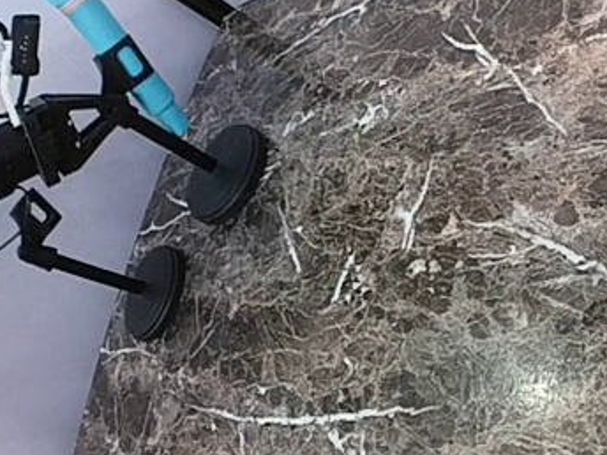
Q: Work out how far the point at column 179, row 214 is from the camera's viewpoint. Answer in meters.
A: 0.711 meters
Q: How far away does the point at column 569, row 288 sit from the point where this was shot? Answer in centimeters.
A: 30.9 centimeters
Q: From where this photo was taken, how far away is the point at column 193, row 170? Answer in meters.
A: 0.666 meters
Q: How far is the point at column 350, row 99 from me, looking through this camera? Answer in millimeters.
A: 537 millimeters
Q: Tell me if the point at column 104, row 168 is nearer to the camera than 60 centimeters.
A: no
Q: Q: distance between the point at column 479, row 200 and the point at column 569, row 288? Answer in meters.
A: 0.095 meters
